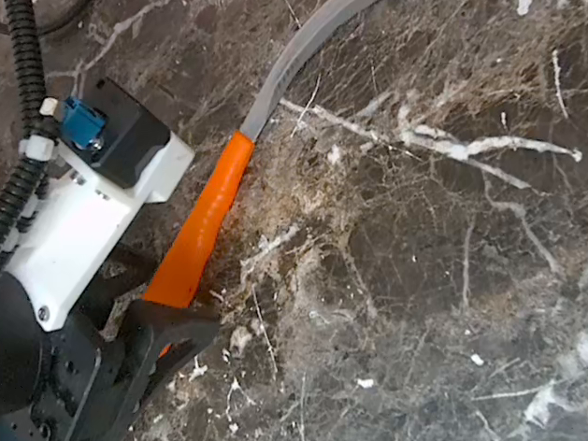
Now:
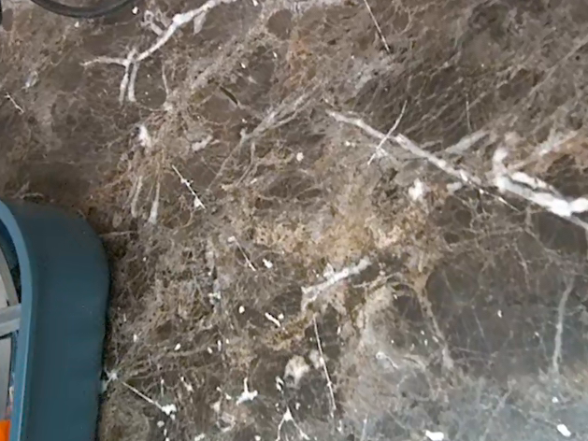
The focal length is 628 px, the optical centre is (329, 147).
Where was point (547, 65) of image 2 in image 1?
[438, 24]
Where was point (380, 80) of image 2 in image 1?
[297, 58]
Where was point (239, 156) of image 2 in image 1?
hidden
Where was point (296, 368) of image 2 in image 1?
[240, 338]
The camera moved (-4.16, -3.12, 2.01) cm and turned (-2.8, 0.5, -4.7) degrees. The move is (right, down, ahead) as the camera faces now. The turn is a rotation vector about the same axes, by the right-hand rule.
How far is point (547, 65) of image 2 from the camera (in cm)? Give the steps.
Same point in image 1: (438, 24)
Lens distortion: small, but non-square pixels can throw off triangulation
Estimated depth ≈ 27.4 cm
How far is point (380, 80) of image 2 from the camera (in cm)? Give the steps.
Same point in image 1: (297, 58)
Lens distortion: small
With the camera's turn undone = (297, 58) rotated by (2.8, -0.5, 4.7) degrees = (300, 24)
Shift in x = 300 - 380 = -80 px
Pixels from centre = 300 - 329 = -29 px
Depth = (focal length * move right - pixels from centre * move ahead) / shift = (628 * (-4.16) - (-29) * 2.01) / (-80) = (-2612.48 - (-58.29)) / (-80) = -2554.19 / (-80) = 31.9 cm
